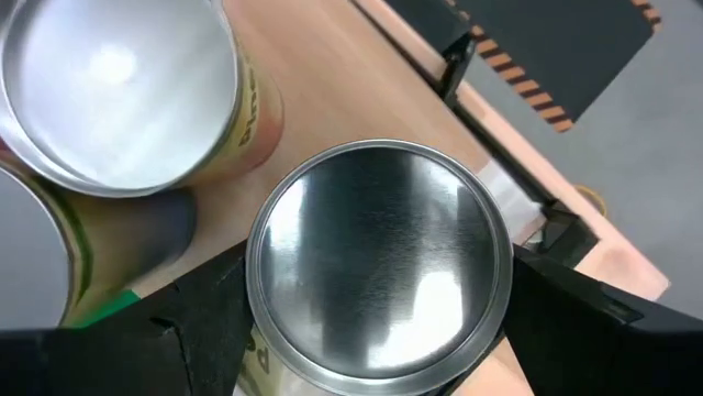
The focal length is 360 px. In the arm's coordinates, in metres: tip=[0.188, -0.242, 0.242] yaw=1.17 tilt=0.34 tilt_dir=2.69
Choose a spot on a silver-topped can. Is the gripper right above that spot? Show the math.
Silver-topped can: at (378, 264)
Spot straight below the gripper: (383, 257)
Offset right in the image ≈ -0.003 m
Offset up in the image ≈ 0.001 m
Image right, in the arm's axes = (cos(yaw), sin(yaw)) = (cos(1.17), sin(1.17)) = (0.390, 0.921)
Image up, in the arm's axes = (-sin(yaw), cos(yaw)) = (-0.921, 0.390)
Move = offset right × image right + offset up × image up = -0.003 × (0.390, 0.921) + 0.001 × (-0.921, 0.390) = (-0.002, -0.002) m
New position = tip + move = (0.188, -0.242) + (-0.002, -0.002) = (0.186, -0.244) m
Length of the move = √((-0.002)² + (-0.002)²) = 0.003 m
Lined up (within 0.02 m)? 0.003 < 0.02, so yes
